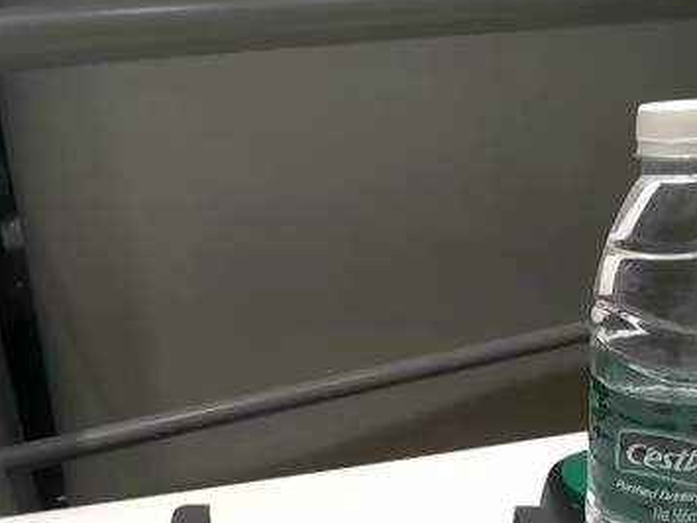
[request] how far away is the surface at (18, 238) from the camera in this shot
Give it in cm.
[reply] Approximately 81.5 centimetres.
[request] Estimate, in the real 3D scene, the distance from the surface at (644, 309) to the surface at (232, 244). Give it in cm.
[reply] Approximately 64.6 centimetres.
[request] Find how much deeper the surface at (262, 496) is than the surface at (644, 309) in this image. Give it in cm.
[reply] Approximately 18.5 centimetres.
